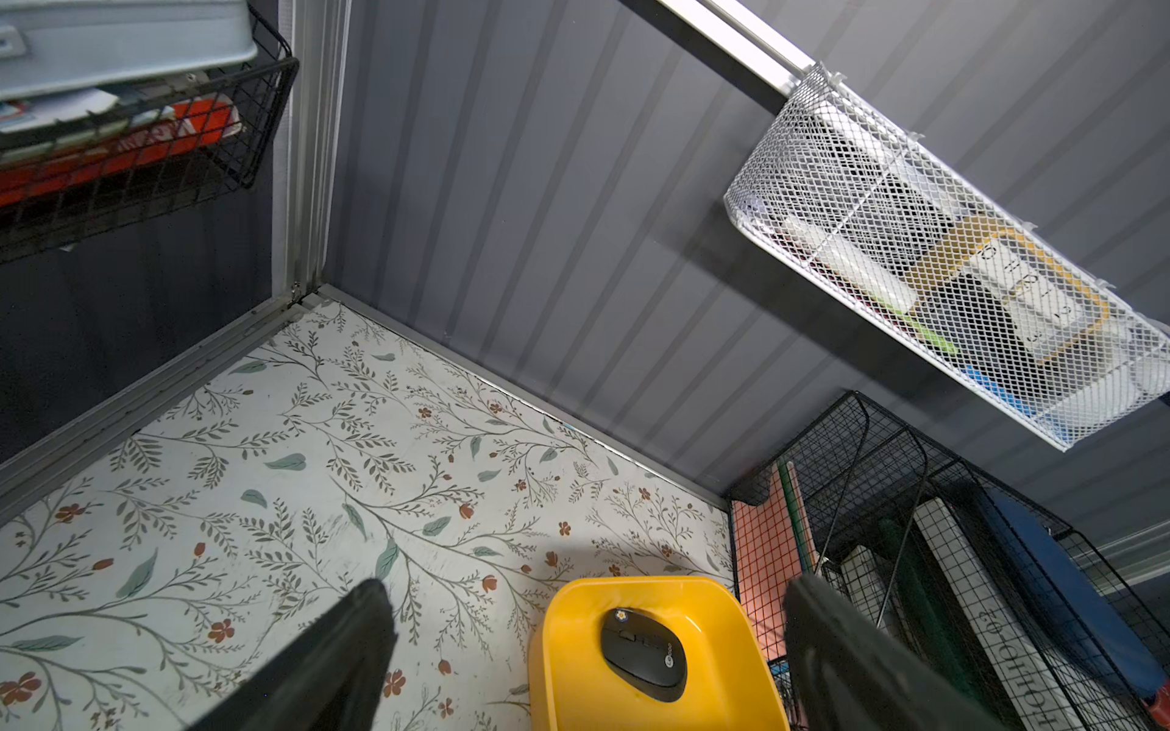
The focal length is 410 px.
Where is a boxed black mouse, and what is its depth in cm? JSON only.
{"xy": [642, 653], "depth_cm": 39.9}
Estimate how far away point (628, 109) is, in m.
0.417
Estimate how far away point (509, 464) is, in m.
0.508
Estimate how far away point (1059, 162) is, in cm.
36.8
